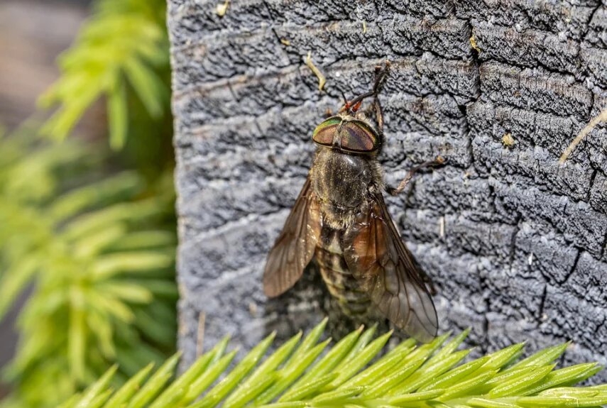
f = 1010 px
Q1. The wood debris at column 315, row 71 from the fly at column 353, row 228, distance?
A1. 0.018 m

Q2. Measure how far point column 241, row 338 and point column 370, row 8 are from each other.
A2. 0.035 m

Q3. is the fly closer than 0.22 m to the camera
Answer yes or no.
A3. yes

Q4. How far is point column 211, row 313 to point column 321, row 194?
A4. 0.016 m

